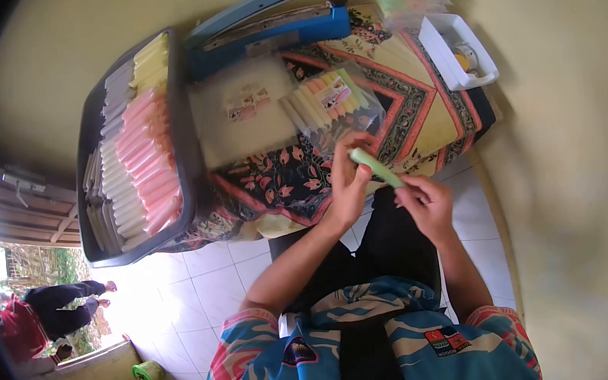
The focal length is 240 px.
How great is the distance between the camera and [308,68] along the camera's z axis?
485 mm

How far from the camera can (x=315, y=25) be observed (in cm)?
43.6

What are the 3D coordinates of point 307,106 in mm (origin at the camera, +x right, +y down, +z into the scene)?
(6, -168, 451)

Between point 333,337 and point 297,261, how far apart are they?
13.8cm

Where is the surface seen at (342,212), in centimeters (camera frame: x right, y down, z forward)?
(5.5, 3.2, 33.2)

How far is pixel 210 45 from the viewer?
432mm

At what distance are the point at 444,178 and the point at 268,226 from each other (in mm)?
814

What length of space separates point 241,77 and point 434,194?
1.541 feet

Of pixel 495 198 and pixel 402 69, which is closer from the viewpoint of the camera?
pixel 402 69

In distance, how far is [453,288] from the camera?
0.35 metres

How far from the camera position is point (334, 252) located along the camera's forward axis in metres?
0.64

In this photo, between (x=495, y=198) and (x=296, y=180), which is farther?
(x=495, y=198)

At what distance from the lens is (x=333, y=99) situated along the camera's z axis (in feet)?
1.43

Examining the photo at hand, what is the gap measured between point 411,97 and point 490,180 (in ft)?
1.72

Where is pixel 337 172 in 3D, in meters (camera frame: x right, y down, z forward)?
(0.046, -0.024, 0.327)

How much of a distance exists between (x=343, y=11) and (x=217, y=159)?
0.43 metres

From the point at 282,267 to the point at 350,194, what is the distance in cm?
16.8

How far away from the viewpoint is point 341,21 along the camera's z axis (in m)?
0.43

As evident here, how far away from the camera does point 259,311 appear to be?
1.160 ft

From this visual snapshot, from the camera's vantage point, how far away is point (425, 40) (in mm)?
430
